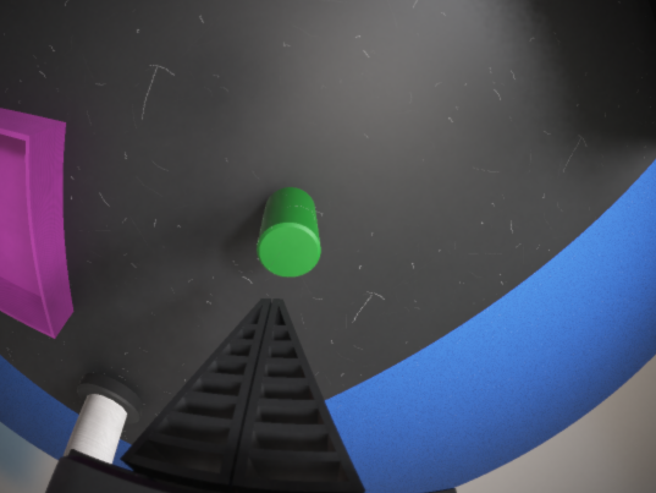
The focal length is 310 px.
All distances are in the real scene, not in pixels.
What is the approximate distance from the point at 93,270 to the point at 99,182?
0.083m

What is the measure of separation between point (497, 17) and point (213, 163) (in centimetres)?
20.9

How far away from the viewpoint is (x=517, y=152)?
0.639ft

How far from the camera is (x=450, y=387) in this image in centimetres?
150.9

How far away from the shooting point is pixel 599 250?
3.736 ft

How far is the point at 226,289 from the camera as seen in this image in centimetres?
23.2

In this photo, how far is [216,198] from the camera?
195mm

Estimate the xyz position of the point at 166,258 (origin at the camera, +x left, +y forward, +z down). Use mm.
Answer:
(120, 213, 9)

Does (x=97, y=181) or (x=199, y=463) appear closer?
(x=199, y=463)

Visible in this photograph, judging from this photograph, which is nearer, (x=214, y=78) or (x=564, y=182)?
(x=214, y=78)

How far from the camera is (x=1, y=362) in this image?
4.063 feet

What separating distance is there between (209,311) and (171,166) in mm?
121

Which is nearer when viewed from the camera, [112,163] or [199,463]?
[199,463]

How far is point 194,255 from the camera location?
214mm

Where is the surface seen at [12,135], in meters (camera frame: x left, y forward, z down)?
(0.193, 0.114, -0.068)

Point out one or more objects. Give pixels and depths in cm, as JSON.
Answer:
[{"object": "cylinder", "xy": [288, 234], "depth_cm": 15.3}, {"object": "tray", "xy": [0, 208], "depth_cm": 16.7}]

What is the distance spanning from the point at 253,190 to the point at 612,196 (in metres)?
0.334

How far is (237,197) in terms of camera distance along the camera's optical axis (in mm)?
196
